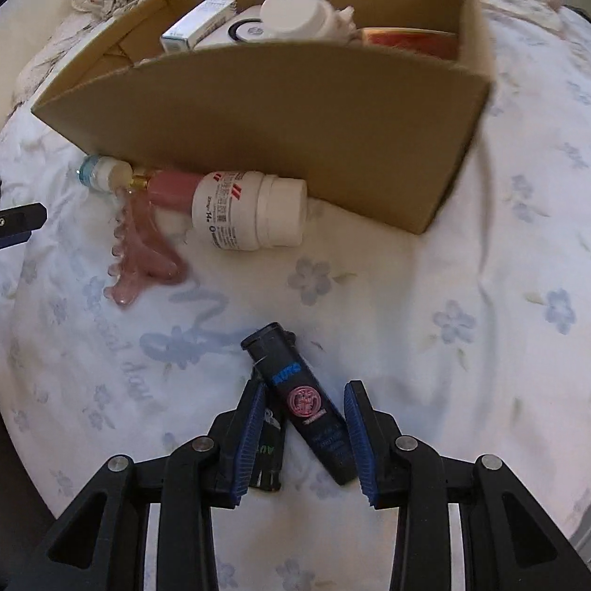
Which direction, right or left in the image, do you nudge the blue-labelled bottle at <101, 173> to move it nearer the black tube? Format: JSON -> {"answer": "right"}
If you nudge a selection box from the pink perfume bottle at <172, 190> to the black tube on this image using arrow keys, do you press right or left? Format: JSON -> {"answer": "right"}
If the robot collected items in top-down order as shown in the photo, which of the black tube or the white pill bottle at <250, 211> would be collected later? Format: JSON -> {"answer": "the black tube"}
